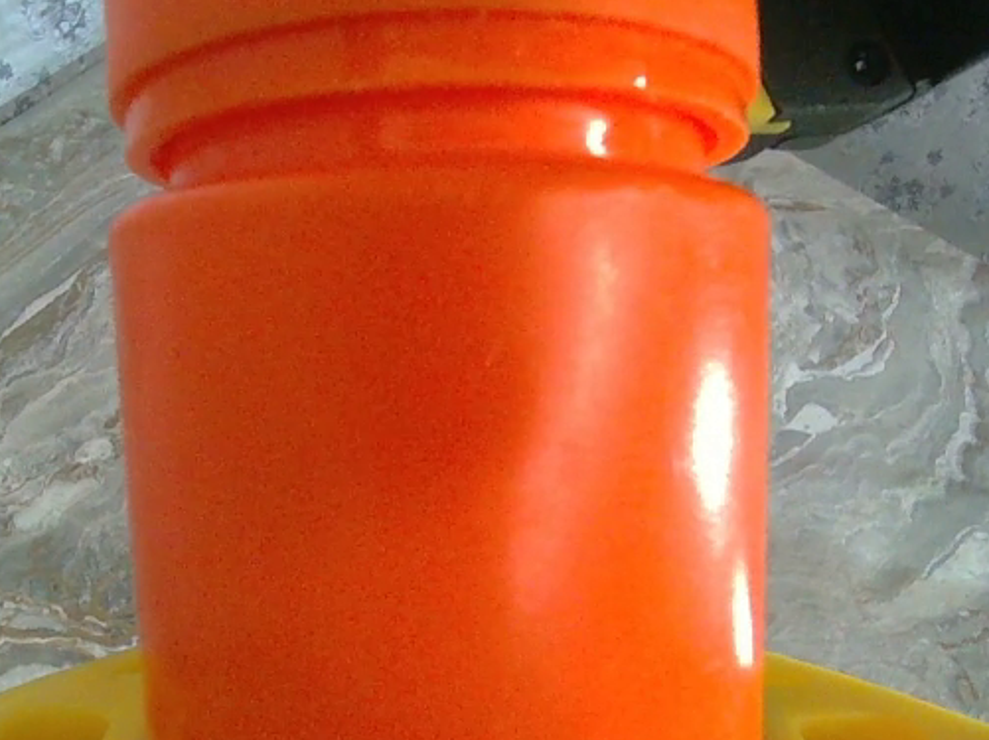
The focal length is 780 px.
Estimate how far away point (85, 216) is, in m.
0.45
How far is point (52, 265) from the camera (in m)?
0.43
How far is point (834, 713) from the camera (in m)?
0.07
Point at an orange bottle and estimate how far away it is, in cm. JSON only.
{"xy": [443, 283], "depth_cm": 4.9}
